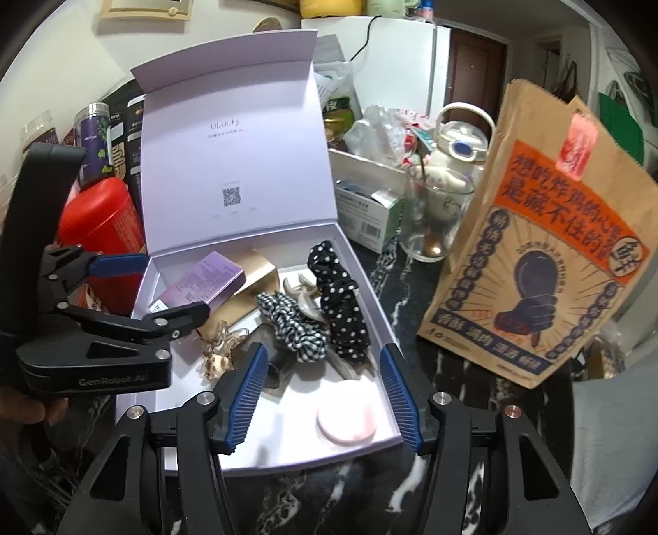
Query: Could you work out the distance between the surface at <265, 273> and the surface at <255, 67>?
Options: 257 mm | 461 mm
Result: 257 mm
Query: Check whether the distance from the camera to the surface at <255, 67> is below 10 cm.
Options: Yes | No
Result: No
